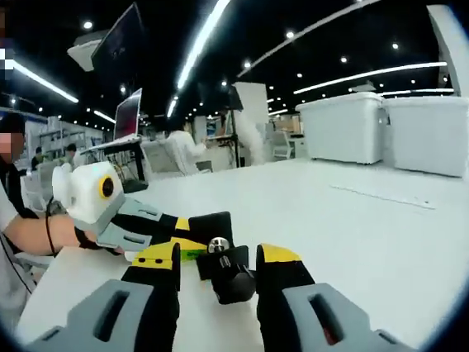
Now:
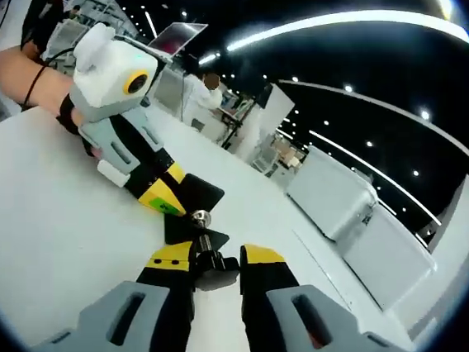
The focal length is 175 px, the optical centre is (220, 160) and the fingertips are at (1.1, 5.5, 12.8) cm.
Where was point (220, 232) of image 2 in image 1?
[238, 246]
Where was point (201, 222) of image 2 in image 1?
[219, 248]
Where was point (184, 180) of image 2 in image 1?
[191, 225]
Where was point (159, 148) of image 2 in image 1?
[160, 216]
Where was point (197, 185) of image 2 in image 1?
[203, 221]
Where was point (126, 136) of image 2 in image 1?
[131, 225]
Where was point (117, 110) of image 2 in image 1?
[113, 212]
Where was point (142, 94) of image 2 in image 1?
[120, 190]
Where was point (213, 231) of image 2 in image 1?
[231, 250]
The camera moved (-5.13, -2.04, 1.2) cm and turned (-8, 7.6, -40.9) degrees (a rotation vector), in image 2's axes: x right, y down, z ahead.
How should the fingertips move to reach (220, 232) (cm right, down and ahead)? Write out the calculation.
Match in image 1: (238, 246)
Lens distortion: small
Without the rotation = (238, 246) rotated by (8, -7.6, 40.9) degrees = (166, 204)
Disparity in x = 166 - 220 = -54 px
Pixels from centre = 166 - 220 = -54 px
Depth = (focal length * move right - pixels from centre * move ahead) / disparity = (175 * (-5.13) - (-54) * 1.2) / (-54) = (-897.75 - (-64.8)) / (-54) = -832.95 / (-54) = 15.4 cm
Right of the camera ≈ 0.0 cm
Down from the camera ≈ 6.8 cm
Offset = (right, down, depth) - fingertips = (0.0, 6.8, 15.4) - (1.1, 5.5, 12.8) = (-1.1, 1.3, 2.6) cm
Would closing now pinch that exact spot? no
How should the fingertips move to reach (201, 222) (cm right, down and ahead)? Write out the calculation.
Match in image 1: (219, 248)
Lens distortion: too large to triangulate
Estimated depth ≈ 15.0 cm
Right of the camera ≈ -1.7 cm
Down from the camera ≈ 5.6 cm
Offset = (right, down, depth) - fingertips = (-1.7, 5.6, 15.0) - (1.1, 5.5, 12.8) = (-2.8, 0.1, 2.2) cm
Would closing now pinch that exact spot? no
